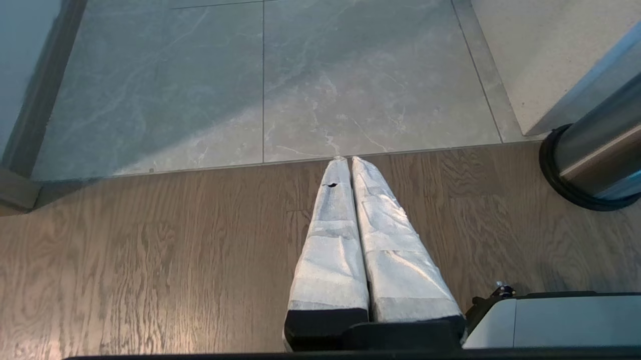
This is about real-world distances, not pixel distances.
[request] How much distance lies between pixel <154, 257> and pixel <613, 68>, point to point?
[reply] roughly 40.7 inches
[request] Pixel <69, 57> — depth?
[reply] Close to 39.4 inches.
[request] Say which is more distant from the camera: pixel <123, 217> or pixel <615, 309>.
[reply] Pixel <123, 217> lies farther out.
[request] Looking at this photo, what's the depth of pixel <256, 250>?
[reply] Roughly 29.0 inches from the viewpoint.
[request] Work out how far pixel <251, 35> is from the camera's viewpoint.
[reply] I'd estimate 40.4 inches.
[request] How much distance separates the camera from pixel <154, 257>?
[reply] It's about 29.0 inches away.
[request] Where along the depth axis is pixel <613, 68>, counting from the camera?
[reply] Looks like 24.8 inches.
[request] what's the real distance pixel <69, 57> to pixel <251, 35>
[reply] It's about 22.2 inches.
